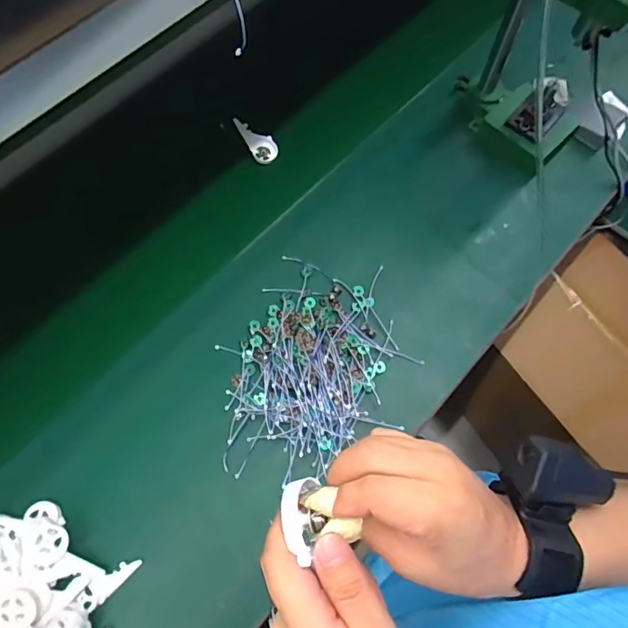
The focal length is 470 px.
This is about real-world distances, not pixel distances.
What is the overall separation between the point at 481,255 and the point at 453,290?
0.080m

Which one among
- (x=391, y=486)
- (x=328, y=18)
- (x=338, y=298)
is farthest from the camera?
(x=328, y=18)

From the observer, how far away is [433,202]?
0.822 meters

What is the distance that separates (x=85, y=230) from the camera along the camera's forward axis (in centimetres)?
129.5

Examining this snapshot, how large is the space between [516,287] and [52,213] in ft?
3.634

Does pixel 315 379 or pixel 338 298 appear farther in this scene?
pixel 338 298

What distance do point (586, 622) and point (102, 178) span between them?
1370 millimetres

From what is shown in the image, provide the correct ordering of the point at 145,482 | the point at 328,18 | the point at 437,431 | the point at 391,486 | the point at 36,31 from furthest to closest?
the point at 437,431 > the point at 328,18 > the point at 145,482 > the point at 36,31 > the point at 391,486

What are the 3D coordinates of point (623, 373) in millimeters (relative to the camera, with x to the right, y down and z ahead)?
(620, 119, 936)

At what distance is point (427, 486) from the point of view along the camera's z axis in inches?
9.55

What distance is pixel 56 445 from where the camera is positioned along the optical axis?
2.184ft

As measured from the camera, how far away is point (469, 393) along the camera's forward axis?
4.496ft

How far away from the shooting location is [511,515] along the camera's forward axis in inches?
10.96

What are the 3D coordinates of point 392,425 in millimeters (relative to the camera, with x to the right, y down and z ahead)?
(111, 158, 661)

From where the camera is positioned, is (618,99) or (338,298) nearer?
(338,298)

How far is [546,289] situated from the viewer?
1023 millimetres

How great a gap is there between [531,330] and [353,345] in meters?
0.508

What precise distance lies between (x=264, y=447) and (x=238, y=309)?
0.699 feet

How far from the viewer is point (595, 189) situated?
80.1cm

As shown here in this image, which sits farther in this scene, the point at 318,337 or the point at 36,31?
the point at 318,337

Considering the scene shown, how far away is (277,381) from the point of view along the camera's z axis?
660mm

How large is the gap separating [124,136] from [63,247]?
34.9cm

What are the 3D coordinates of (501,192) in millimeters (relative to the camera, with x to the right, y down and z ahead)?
(327, -212, 815)
